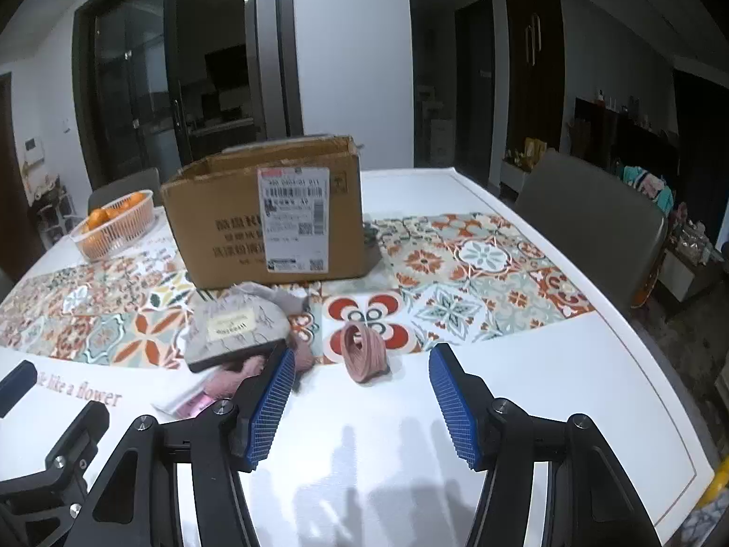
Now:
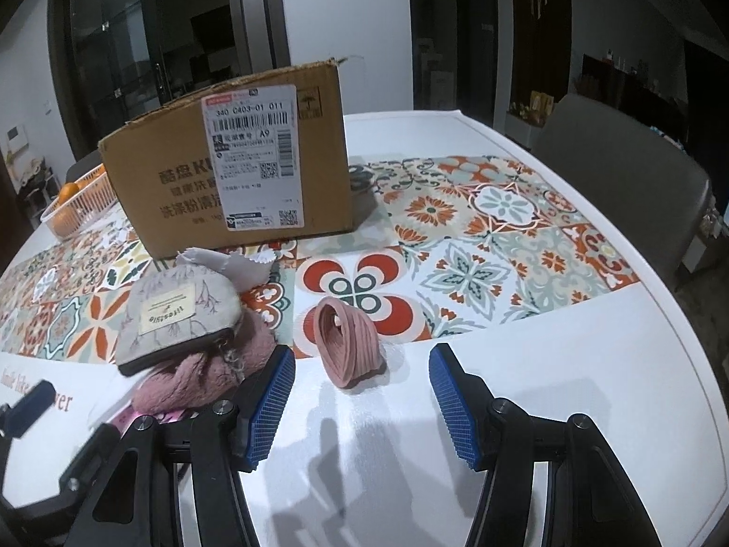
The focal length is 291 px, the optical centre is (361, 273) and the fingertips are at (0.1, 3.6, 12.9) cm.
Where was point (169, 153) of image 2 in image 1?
[226, 207]
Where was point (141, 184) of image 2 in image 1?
[198, 228]
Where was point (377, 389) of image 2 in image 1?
[384, 383]
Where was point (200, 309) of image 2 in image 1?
[260, 325]
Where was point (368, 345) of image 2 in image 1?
[379, 353]
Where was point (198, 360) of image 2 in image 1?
[260, 359]
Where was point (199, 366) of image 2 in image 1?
[261, 363]
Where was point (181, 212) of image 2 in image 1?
[231, 254]
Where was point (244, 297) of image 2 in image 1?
[289, 320]
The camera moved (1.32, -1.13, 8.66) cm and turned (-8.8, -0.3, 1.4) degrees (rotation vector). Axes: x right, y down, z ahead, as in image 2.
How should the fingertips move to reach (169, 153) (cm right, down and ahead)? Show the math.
In image 1: (226, 207)
Lens distortion: too large to triangulate
Depth ~ 18.9 cm
Right of the camera ~ -16.0 cm
Down from the camera ~ -10.0 cm
From the fingertips = (right, down, depth) - fingertips = (-16.0, -10.0, 18.9) - (0.1, 3.6, 12.9) = (-16.1, -13.6, 6.0) cm
Between the fingers? no
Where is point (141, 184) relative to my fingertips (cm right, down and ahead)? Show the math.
In image 1: (198, 228)
Lens distortion: too large to triangulate
Depth ~ 20.2 cm
Right of the camera ~ -20.3 cm
Down from the camera ~ -8.3 cm
From the fingertips = (right, down, depth) - fingertips = (-20.3, -8.3, 20.2) - (0.1, 3.6, 12.9) = (-20.4, -11.9, 7.3) cm
Between the fingers? no
